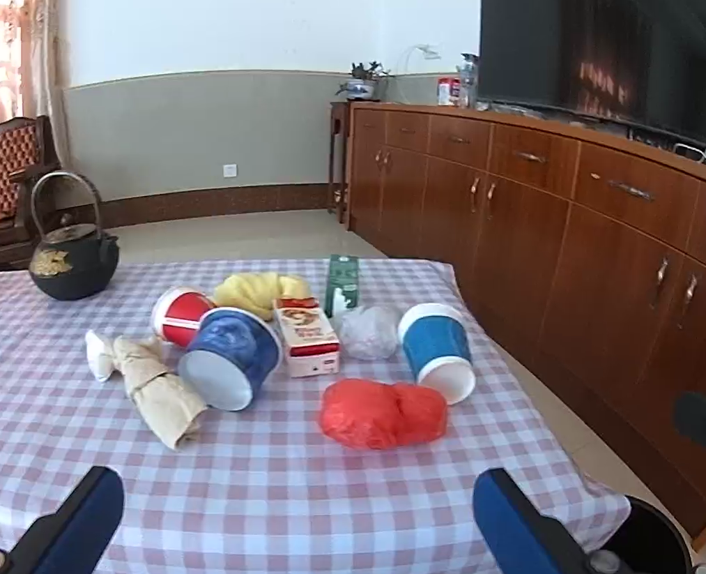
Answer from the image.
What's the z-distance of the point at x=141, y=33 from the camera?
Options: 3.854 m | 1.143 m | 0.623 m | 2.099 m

2.099 m

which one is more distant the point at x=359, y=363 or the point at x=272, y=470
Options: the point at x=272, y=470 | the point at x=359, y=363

the point at x=359, y=363

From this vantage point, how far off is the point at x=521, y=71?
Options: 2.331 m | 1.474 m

1.474 m

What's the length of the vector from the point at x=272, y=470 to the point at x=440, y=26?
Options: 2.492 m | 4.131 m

2.492 m

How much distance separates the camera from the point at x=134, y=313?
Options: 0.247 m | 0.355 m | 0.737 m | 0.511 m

0.511 m

